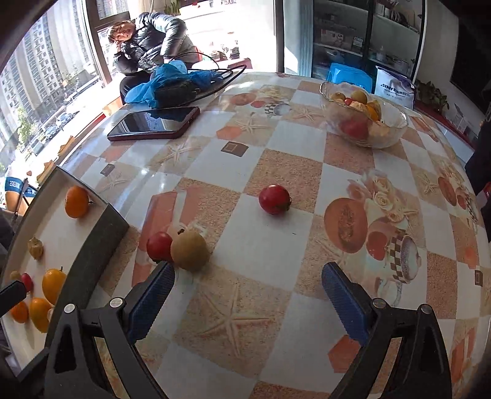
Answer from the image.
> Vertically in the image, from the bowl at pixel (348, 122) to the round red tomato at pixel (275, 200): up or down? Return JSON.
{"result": "down"}
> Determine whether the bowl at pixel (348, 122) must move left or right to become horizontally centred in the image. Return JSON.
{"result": "left"}
